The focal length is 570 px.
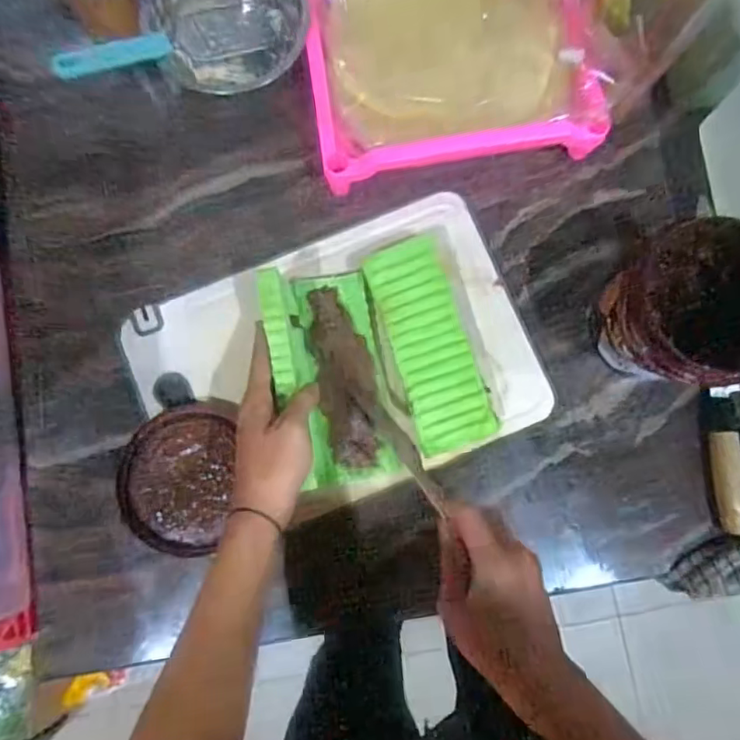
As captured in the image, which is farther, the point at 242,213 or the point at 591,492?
the point at 242,213

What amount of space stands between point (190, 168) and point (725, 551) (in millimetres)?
627

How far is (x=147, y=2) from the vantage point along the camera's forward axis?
0.520 meters

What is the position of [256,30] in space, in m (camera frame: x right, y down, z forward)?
(-0.112, -0.337, 0.563)

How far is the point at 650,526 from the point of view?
526mm

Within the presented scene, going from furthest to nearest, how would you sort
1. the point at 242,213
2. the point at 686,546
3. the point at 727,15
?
the point at 242,213, the point at 686,546, the point at 727,15

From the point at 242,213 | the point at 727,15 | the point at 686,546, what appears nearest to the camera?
the point at 727,15

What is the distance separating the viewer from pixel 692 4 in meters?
0.446

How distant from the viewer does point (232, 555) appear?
0.366 metres

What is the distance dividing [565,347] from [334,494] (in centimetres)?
25.8

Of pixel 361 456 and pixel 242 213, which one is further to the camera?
pixel 242 213

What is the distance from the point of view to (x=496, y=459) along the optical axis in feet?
1.706

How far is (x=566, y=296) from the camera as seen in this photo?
0.550m

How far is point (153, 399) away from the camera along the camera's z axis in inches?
20.66

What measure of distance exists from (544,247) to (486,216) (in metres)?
0.065

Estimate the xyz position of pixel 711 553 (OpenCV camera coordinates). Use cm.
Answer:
(31.2, 16.7, 51.8)

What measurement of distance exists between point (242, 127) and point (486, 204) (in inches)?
10.23

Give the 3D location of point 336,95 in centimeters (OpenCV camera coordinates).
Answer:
(-3.1, -25.8, 53.3)

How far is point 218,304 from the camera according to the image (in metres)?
0.535

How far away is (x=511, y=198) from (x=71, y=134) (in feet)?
1.392

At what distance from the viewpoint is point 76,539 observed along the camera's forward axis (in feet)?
1.848

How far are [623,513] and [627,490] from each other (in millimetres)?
22

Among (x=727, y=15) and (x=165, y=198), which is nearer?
(x=727, y=15)
